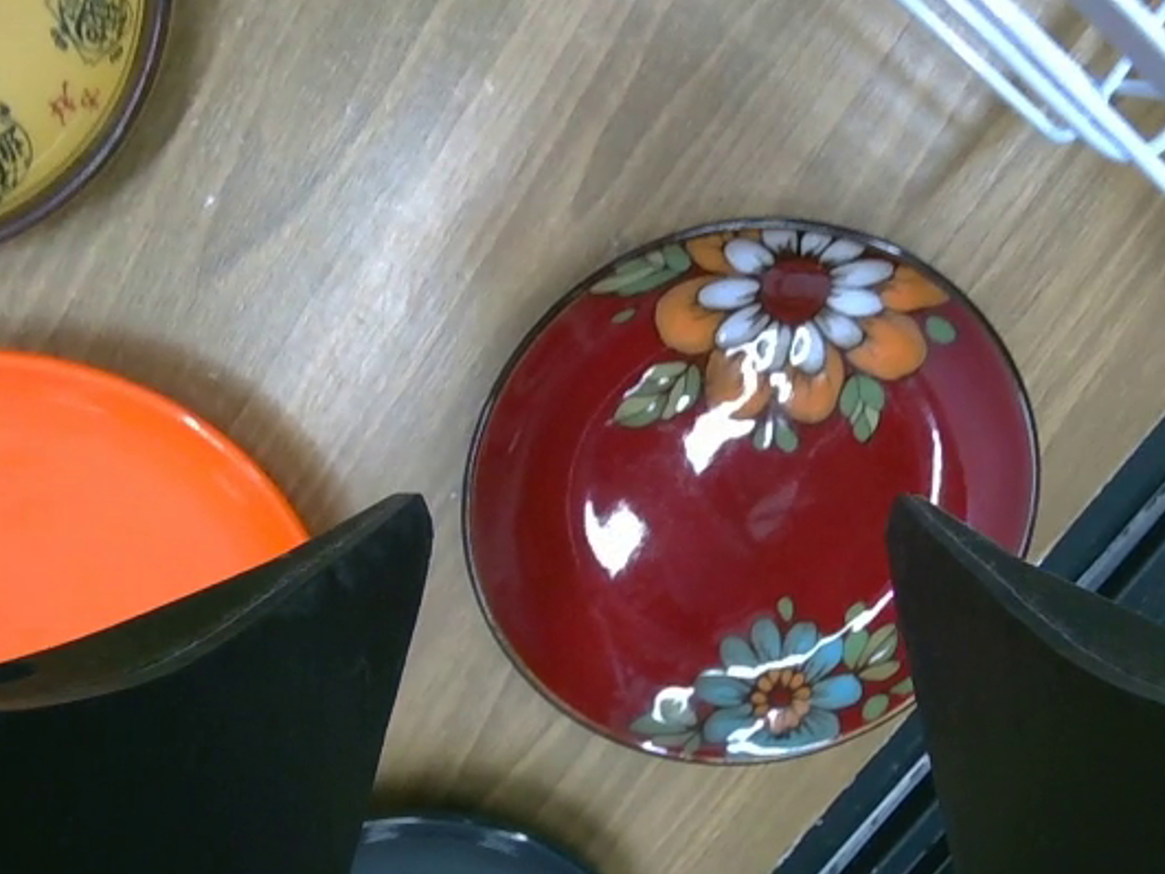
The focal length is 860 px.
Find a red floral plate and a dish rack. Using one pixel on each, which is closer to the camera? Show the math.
Red floral plate: pixel (703, 433), depth ≈ 23.8 cm
Dish rack: pixel (1073, 93), depth ≈ 15.1 cm
Depths: 15.1 < 23.8
Answer: dish rack
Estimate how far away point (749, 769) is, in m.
0.281
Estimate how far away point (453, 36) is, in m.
0.209
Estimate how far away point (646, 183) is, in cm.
22.4
